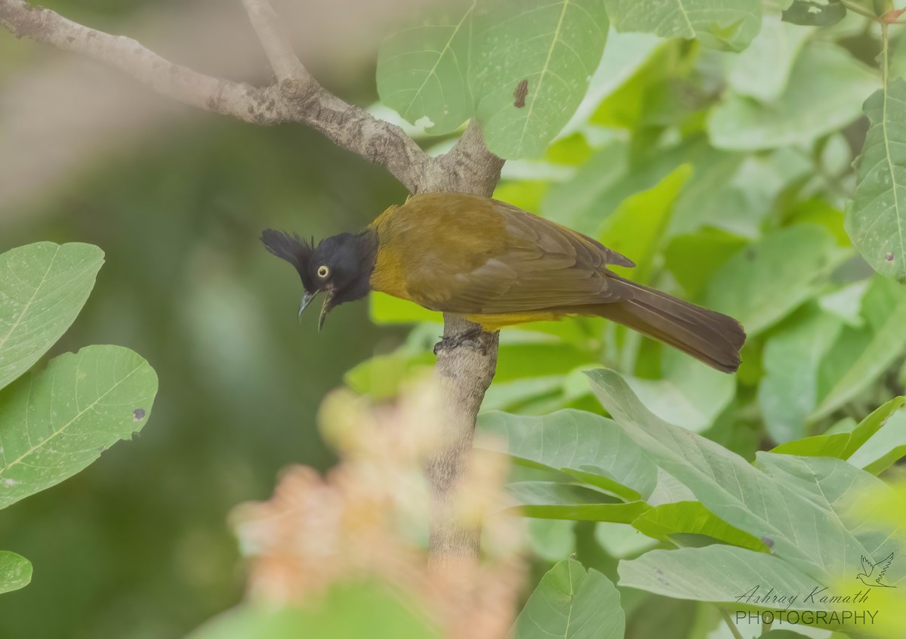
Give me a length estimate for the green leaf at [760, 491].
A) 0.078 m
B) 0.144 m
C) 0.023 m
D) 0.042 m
B) 0.144 m
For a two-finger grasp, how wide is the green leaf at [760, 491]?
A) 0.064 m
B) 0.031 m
A) 0.064 m
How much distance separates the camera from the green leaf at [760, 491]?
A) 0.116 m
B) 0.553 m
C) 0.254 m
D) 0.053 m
B) 0.553 m
